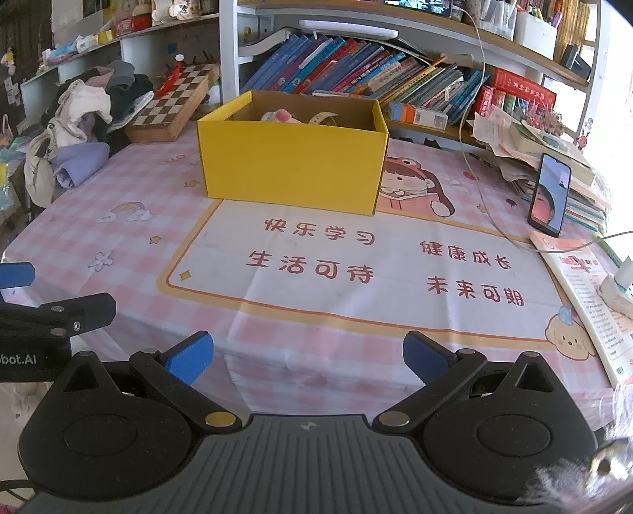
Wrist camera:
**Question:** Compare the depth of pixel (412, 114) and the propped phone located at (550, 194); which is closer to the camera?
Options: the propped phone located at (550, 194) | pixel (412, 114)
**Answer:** the propped phone located at (550, 194)

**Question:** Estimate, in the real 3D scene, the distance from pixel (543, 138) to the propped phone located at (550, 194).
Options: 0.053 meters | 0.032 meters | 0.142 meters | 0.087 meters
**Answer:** 0.142 meters

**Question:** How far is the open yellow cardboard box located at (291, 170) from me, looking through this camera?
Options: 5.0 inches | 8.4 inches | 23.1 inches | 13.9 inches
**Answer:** 13.9 inches

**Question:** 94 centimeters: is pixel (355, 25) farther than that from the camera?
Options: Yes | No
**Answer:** No

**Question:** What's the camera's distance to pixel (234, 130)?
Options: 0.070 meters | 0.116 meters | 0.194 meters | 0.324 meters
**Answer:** 0.324 meters

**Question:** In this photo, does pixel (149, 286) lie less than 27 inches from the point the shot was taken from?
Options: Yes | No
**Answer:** Yes

